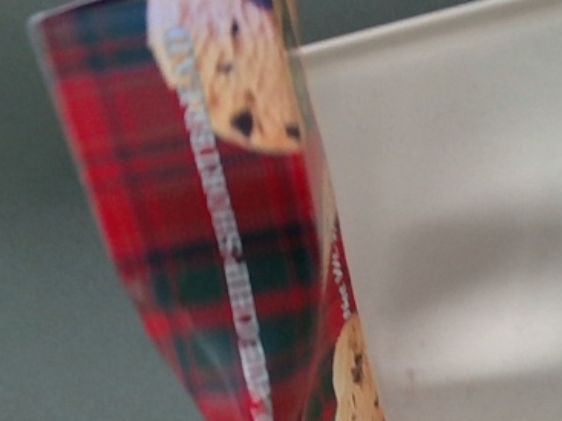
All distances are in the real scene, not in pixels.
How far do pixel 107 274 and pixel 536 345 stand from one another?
0.186 m

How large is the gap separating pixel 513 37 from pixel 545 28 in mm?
12

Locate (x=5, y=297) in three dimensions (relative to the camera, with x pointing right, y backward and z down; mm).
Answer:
(-130, -288, 42)

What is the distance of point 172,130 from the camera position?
10.7 centimetres

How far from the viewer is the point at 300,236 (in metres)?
0.111

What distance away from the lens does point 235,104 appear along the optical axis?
0.107 m

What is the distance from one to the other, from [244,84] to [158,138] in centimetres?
1.8

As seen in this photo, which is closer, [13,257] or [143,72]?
[143,72]

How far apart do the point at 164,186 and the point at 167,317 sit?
2.5 cm

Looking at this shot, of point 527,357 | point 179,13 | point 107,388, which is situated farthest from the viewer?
point 107,388

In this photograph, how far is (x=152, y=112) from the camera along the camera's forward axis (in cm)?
10.7

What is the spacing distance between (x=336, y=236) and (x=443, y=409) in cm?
10.0

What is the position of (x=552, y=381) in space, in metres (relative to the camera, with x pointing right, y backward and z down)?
(0.105, -0.219, 0.067)

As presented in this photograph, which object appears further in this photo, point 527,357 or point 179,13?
point 527,357

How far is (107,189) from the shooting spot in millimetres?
110

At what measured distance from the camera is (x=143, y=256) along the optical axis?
0.362 feet

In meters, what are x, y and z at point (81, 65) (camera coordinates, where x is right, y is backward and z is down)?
(-0.034, -0.107, -0.025)

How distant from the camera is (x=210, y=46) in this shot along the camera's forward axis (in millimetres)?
105

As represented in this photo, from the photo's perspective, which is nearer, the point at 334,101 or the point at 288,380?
the point at 288,380

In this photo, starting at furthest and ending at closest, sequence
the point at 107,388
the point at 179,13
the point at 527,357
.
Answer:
the point at 107,388, the point at 527,357, the point at 179,13

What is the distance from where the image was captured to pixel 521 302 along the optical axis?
0.727 ft

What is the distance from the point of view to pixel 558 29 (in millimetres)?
217
